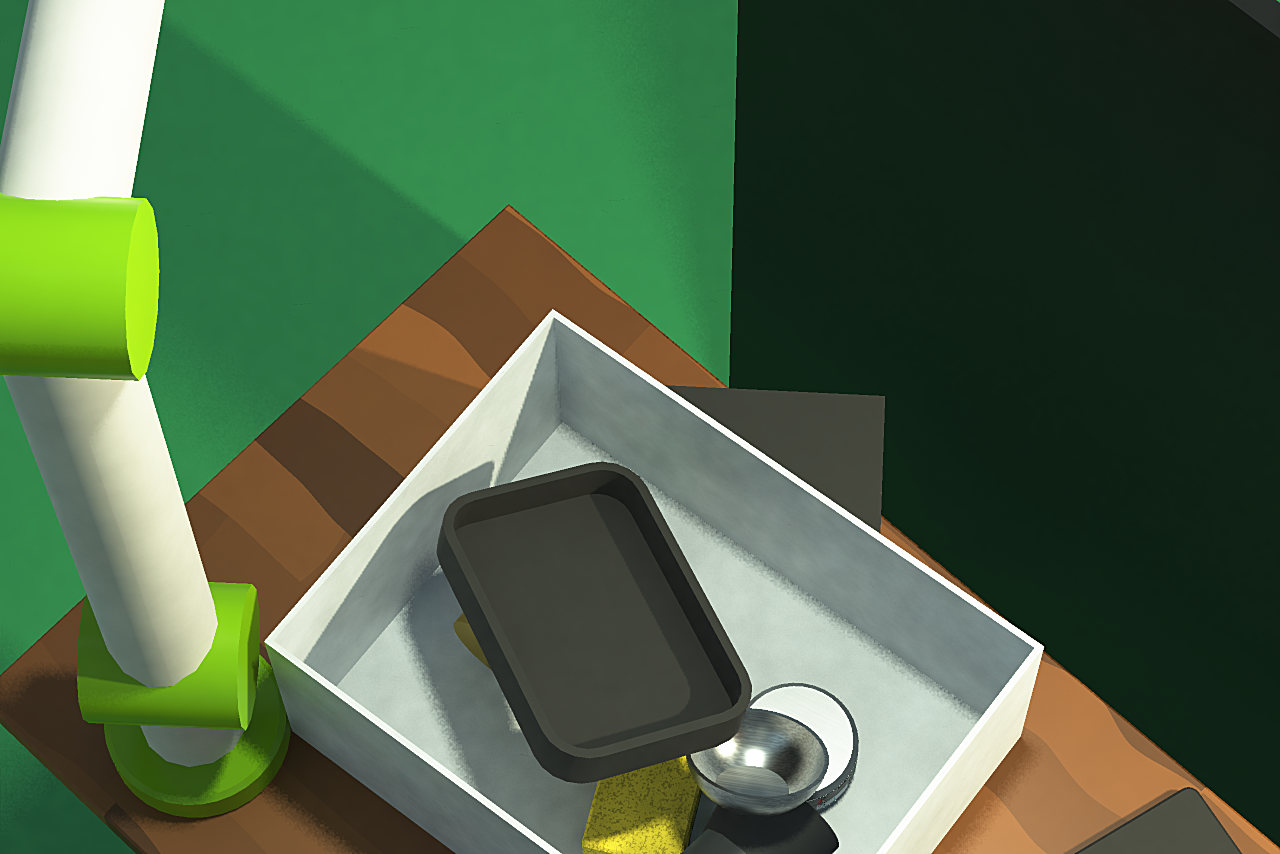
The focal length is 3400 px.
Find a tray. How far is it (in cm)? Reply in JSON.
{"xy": [592, 622], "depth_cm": 224.0}
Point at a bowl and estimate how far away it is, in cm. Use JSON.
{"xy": [762, 765], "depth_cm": 223.5}
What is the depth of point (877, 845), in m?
2.297
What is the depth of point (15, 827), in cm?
325.2
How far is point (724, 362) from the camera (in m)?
3.449
